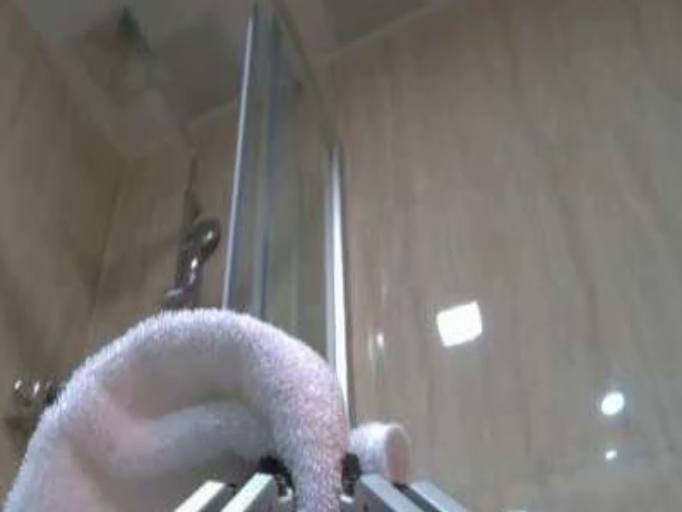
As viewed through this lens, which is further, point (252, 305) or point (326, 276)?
point (326, 276)

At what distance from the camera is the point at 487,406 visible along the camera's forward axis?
1108 millimetres

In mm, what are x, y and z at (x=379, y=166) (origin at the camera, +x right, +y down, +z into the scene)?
(97, -181, 1522)

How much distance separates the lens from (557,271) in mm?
1193

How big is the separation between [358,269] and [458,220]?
0.817 feet

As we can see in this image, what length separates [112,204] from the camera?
6.123 ft

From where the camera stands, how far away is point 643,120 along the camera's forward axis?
129.1cm

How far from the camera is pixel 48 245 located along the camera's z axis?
60.71 inches

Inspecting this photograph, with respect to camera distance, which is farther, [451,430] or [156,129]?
[156,129]

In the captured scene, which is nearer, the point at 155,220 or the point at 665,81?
the point at 665,81

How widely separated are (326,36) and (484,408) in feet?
3.395

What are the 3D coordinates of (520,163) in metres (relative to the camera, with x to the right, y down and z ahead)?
(0.413, -0.163, 1.361)

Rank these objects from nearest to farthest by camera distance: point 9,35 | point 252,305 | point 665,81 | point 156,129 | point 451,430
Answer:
point 252,305
point 451,430
point 665,81
point 9,35
point 156,129

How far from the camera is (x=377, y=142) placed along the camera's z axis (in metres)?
1.567

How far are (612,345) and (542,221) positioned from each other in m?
0.264

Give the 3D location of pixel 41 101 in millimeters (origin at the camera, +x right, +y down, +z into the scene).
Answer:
(-930, -362, 1640)

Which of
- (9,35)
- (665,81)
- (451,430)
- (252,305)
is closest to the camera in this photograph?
(252,305)

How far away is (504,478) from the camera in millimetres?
1032

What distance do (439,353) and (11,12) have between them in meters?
1.442

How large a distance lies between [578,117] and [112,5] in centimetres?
131.0

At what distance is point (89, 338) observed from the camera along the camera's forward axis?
5.263 ft

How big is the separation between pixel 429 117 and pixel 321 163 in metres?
0.304

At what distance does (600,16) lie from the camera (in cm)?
147.8
